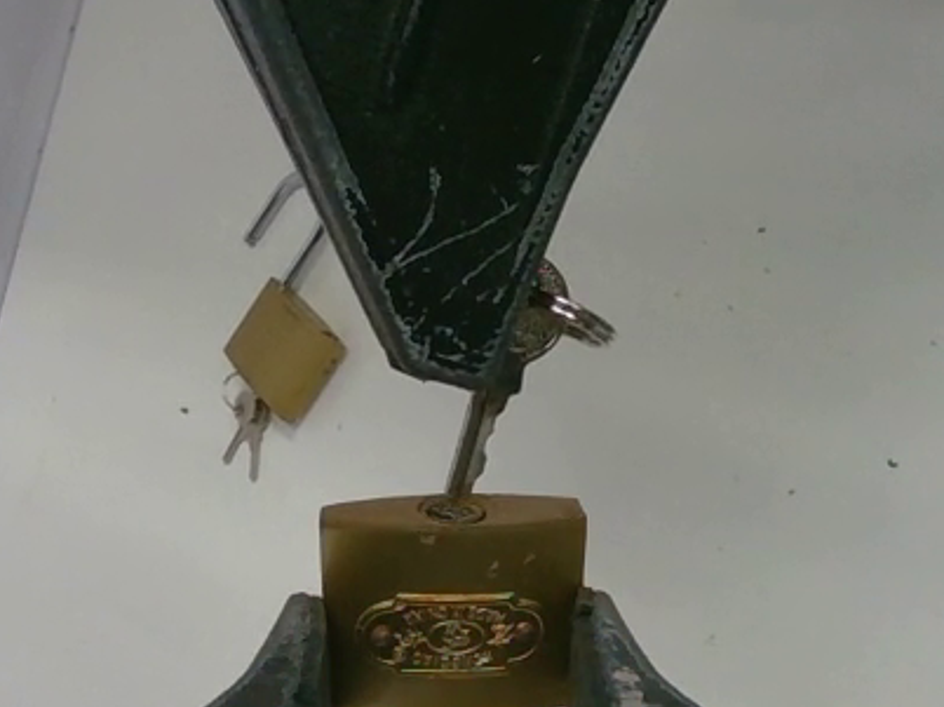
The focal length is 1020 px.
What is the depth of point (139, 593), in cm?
59.3
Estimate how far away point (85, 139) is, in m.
0.69
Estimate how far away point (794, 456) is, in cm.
39.6
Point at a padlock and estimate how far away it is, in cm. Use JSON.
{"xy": [447, 569], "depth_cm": 13.8}
